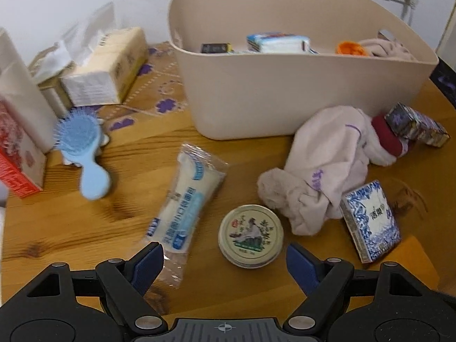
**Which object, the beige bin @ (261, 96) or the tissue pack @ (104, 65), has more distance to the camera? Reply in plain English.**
In this photo, of the beige bin @ (261, 96) and the tissue pack @ (104, 65), the more distant one is the tissue pack.

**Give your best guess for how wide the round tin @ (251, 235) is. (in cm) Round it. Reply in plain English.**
For the round tin @ (251, 235), the width is 5 centimetres.

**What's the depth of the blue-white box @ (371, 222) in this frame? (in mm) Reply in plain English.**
From the lens, the blue-white box @ (371, 222) is about 197 millimetres away.

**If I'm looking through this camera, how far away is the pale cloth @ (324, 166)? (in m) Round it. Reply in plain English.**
The depth of the pale cloth @ (324, 166) is 0.18 metres.

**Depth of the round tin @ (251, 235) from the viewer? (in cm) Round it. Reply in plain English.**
Seen from the camera, the round tin @ (251, 235) lies at a depth of 21 centimetres.

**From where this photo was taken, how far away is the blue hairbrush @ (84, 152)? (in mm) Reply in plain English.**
The range from the camera to the blue hairbrush @ (84, 152) is 259 millimetres.

